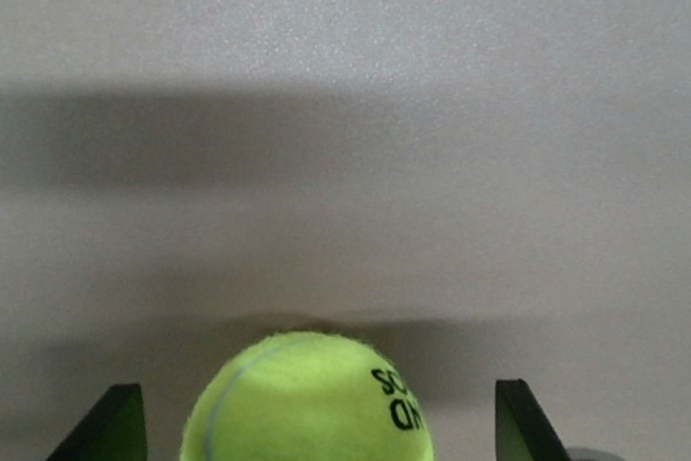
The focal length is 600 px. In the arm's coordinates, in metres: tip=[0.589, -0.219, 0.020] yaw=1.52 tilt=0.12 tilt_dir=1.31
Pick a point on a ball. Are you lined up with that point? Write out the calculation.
Ball: pixel (308, 449)
Spot straight below the gripper: (321, 399)
Error right in the image ≈ -0.005 m
Error up in the image ≈ 0.001 m
Image right, in the arm's axes = (cos(yaw), sin(yaw)) = (cos(1.52), sin(1.52)) = (0.051, 0.999)
Image up, in the arm's axes = (-sin(yaw), cos(yaw)) = (-0.999, 0.051)
Move = error right * image right + error up * image up = -0.005 * (0.051, 0.999) + 0.001 * (-0.999, 0.051) = (-0.001, -0.005) m
Target = tip + move = (0.589, -0.219) + (-0.001, -0.005) = (0.588, -0.224) m
Distance to move = sqrt((-0.001)^2 + (-0.005)^2) = 0.005 m
Lined up (within 0.02 m)? 0.005 < 0.02, so yes
